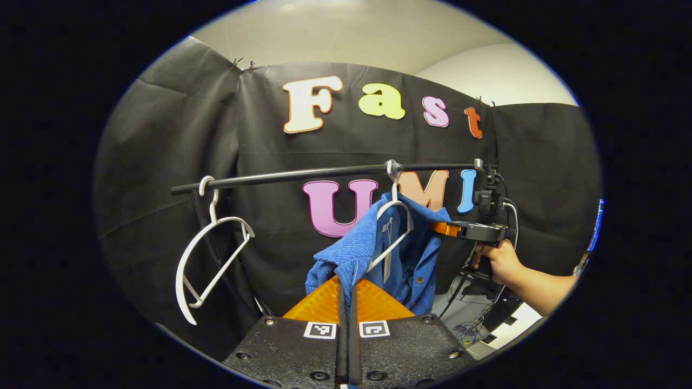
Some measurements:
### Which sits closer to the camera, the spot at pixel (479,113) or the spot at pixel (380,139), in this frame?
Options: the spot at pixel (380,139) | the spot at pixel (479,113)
the spot at pixel (380,139)

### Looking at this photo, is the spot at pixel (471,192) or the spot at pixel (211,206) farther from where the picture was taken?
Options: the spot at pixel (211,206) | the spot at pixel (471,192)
the spot at pixel (471,192)

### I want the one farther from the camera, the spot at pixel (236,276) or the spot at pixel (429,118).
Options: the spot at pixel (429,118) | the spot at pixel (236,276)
the spot at pixel (429,118)

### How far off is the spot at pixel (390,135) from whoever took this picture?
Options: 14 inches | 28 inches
28 inches

